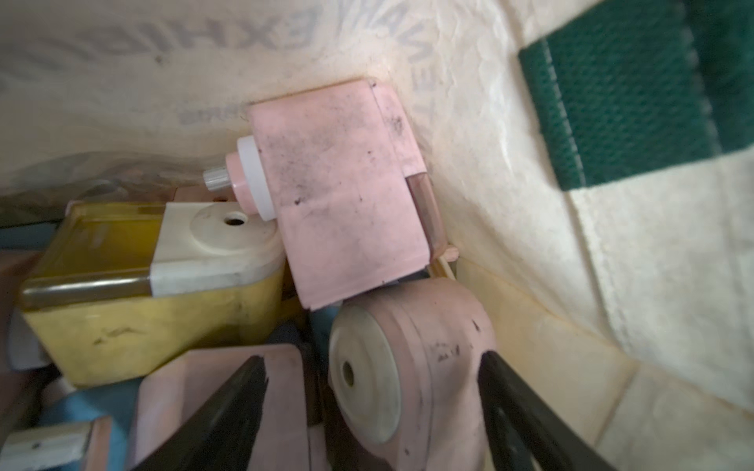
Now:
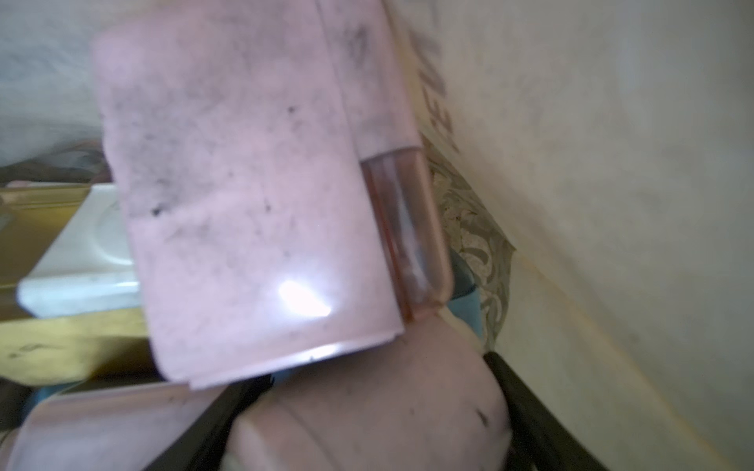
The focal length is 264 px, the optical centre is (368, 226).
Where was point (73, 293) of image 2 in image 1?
[189, 273]
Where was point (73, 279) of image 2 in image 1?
[190, 263]
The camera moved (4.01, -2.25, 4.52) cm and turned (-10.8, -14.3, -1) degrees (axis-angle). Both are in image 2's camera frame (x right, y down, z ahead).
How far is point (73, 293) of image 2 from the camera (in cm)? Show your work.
Match in image 1: (189, 273)
Lens distortion: small
Corrected for the turn = (189, 273) rotated by (10.8, 14.3, 1) degrees = (274, 218)
Shift in x = 274 - 73 = 201 px
Pixels from centre = 274 - 368 = -94 px
Depth = (focal length * move right - pixels from centre * move ahead) / shift = (264 * 4.01 - (-94) * 4.52) / 201 = (1058.64 - (-424.88)) / 201 = 1483.52 / 201 = 7.4 cm
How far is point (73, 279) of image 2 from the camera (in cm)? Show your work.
Match in image 1: (190, 263)
Lens distortion: small
Corrected for the turn = (190, 263) rotated by (10.8, 14.3, 1) degrees = (274, 209)
Shift in x = 274 - 73 = 201 px
Pixels from centre = 274 - 368 = -94 px
Depth = (focal length * move right - pixels from centre * move ahead) / shift = (264 * 4.01 - (-94) * 4.52) / 201 = (1058.64 - (-424.88)) / 201 = 1483.52 / 201 = 7.4 cm
